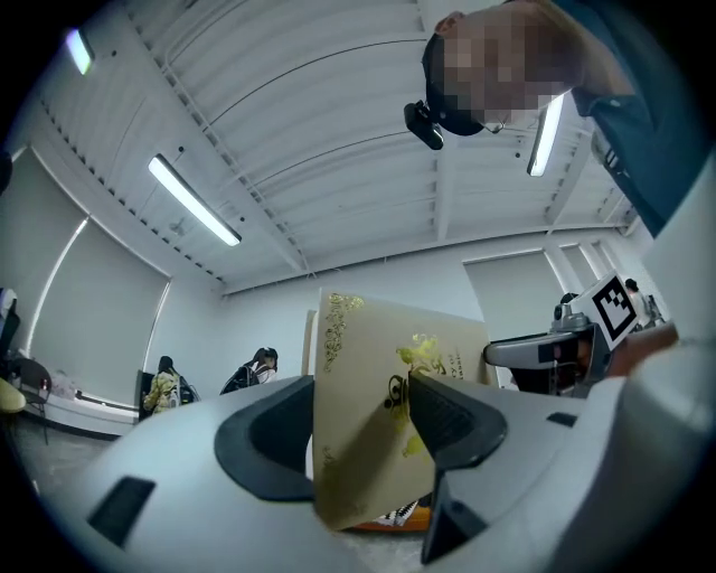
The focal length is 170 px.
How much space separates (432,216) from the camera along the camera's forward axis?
67.96 inches

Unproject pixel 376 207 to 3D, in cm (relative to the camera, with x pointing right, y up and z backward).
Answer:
(13.6, 83.8, -162.4)

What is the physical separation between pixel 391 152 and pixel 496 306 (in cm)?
188.8

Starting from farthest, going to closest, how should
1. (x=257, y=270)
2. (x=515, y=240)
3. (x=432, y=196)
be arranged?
1. (x=257, y=270)
2. (x=515, y=240)
3. (x=432, y=196)

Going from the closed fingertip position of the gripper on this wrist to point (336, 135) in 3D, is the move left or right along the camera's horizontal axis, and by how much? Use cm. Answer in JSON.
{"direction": "left", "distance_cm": 21.3}

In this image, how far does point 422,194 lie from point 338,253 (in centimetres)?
122.5

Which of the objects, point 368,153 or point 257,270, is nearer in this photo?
point 368,153

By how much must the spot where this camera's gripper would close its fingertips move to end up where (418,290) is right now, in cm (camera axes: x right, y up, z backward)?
(61.3, 4.0, -171.4)

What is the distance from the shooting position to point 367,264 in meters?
2.17

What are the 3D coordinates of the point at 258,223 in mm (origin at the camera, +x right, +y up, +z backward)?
(-1038, 659, -1464)

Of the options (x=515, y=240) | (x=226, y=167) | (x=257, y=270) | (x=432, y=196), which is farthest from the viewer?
(x=257, y=270)

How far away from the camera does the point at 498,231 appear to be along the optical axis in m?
1.67

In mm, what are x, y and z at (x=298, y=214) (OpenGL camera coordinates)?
(-684, 791, -1626)

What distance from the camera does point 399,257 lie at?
82.21 inches

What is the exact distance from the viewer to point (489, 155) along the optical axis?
105.9 cm

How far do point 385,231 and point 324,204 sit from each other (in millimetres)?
750

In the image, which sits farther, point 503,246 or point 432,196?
point 503,246

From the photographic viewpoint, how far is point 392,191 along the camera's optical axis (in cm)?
147.5

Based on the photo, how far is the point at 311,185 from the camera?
1361mm

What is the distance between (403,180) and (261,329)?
8.257 feet

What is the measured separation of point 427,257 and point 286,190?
5.637 feet

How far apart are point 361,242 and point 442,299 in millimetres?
1160

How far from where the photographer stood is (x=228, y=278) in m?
2.50

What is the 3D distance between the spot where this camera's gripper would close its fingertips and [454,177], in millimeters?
1666

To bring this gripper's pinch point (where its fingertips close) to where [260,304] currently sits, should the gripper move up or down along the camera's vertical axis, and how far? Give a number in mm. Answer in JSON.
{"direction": "down", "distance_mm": 190}

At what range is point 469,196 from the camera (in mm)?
1463
